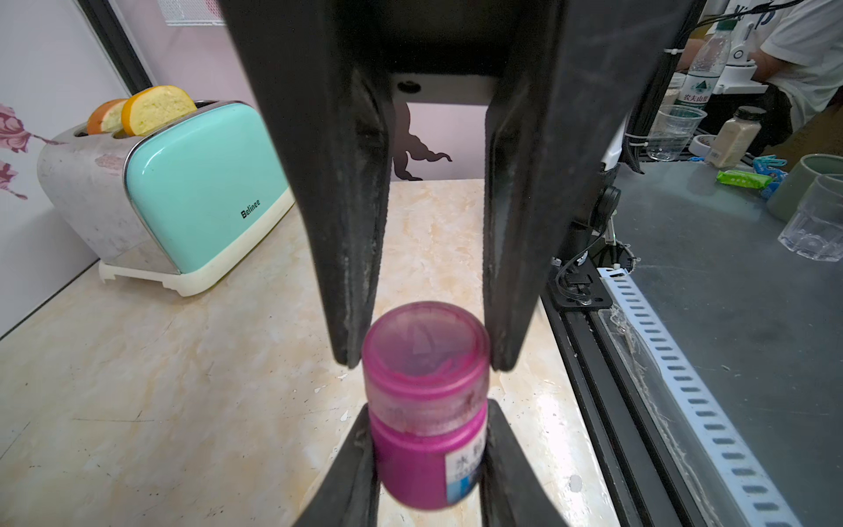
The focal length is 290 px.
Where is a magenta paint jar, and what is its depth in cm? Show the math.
Pixel: (426, 344)
Endpoints: (368, 405), (486, 405)
Apparent size = 486 - 368 = 118 px
True size ≈ 2.8 cm
Distance = focal length × true size / apparent size = 290 × 2.8 / 118 = 6.9 cm
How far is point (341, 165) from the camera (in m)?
0.054
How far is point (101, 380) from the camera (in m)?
0.332
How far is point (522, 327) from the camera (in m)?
0.067
